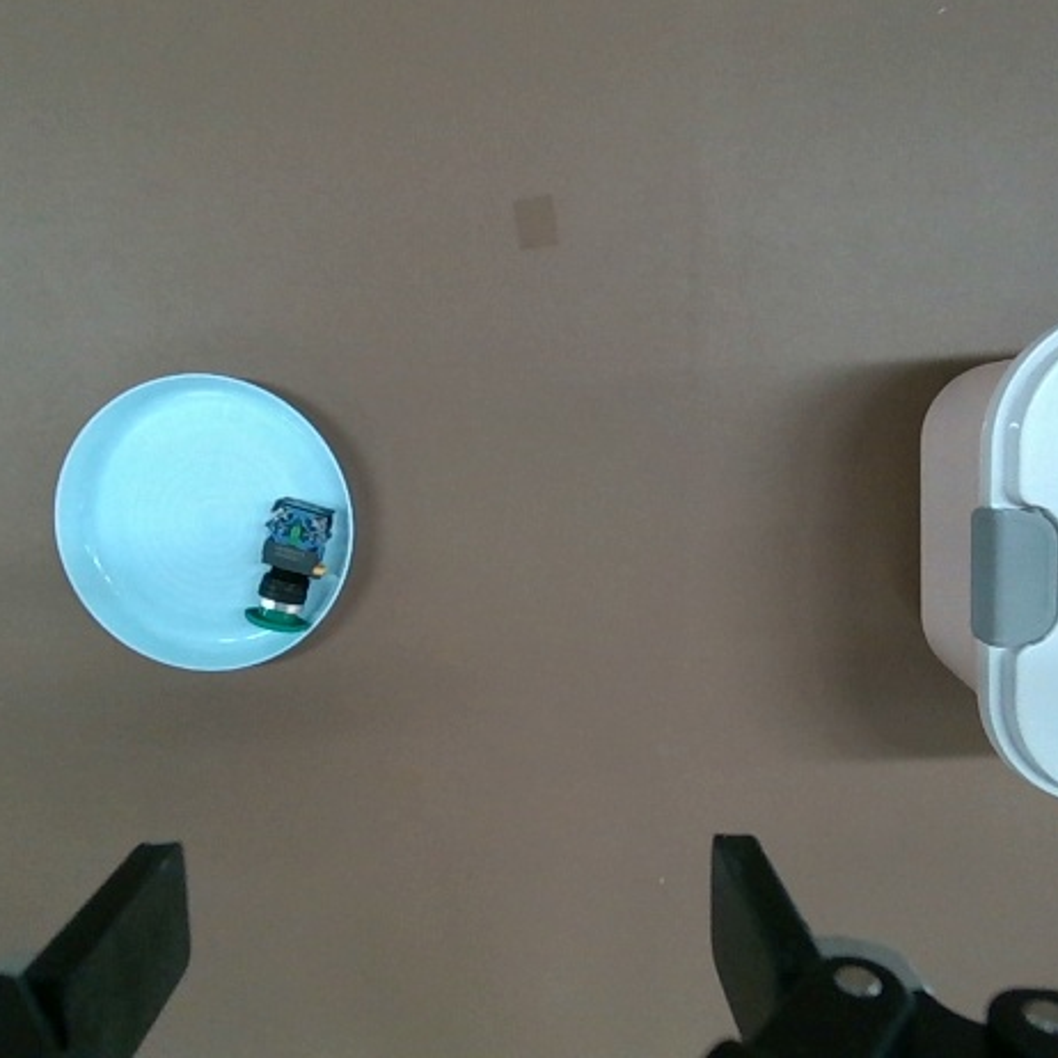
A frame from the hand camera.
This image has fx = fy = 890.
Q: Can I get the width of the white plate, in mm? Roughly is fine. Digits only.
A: 181
